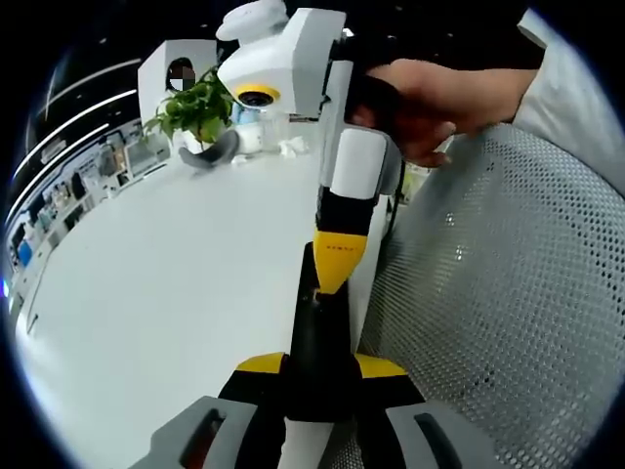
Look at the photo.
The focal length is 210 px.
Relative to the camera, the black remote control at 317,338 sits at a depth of 0.11 metres.
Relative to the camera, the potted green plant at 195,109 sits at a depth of 0.38 metres.
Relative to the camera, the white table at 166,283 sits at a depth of 0.17 metres.
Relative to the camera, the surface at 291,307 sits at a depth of 0.16 metres.
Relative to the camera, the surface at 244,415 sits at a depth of 0.05 metres.
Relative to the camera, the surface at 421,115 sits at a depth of 0.09 metres.
